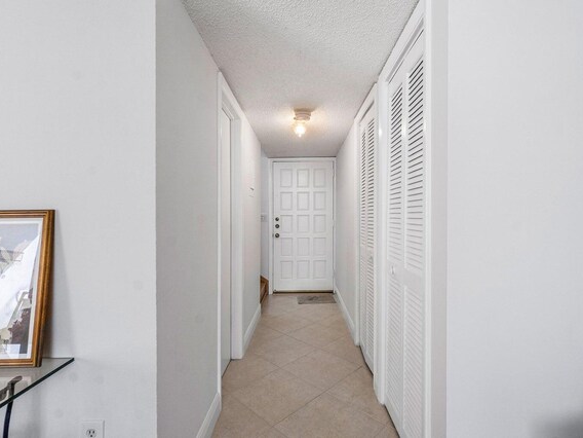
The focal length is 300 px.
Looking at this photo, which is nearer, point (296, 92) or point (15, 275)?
point (15, 275)

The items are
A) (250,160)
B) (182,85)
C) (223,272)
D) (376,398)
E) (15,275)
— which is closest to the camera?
(15,275)

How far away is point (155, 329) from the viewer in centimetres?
114

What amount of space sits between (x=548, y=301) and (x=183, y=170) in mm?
1399

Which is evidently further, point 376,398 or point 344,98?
point 344,98

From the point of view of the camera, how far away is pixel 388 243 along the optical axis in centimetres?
192

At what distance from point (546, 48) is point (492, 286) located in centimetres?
64

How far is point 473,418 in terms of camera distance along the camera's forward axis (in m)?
0.90

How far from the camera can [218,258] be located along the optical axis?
2.00 meters

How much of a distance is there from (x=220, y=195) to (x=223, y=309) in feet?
3.22

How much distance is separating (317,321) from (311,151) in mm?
2434

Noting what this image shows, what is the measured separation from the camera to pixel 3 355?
1.08 metres

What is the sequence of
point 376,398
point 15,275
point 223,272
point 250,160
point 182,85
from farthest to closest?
point 250,160 > point 223,272 > point 376,398 > point 182,85 > point 15,275

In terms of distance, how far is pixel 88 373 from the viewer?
115cm

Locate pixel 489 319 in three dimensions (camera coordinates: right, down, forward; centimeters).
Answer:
(60, 30, 87)

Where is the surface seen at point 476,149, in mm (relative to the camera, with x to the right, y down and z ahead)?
(591, -221, 916)

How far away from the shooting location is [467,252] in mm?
955

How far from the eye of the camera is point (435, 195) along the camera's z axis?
110cm

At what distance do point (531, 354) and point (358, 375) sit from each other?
6.22 ft

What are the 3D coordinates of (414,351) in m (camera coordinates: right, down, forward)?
(0.61, 0.65, 1.43)

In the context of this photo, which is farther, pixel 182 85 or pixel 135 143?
pixel 182 85

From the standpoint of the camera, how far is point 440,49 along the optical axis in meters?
1.06

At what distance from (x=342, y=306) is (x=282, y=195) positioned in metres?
2.04
